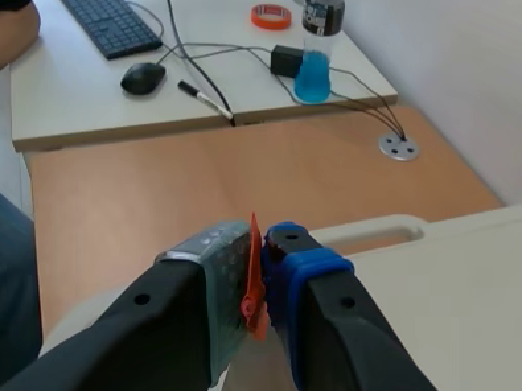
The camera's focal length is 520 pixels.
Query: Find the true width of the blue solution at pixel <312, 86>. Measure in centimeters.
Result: Around 6.0 cm, I'd say.
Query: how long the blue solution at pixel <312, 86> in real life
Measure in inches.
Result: Around 3.6 in, longest side.
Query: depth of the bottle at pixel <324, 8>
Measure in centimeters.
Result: The bottle at pixel <324, 8> sits about 83.1 cm away.
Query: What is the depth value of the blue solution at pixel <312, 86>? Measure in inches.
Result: 37.3 in or so.
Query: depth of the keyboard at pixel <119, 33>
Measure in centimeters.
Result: 101.3 cm.
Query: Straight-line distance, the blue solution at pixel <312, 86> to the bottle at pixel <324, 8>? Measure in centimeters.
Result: About 15.2 cm, straight-line.
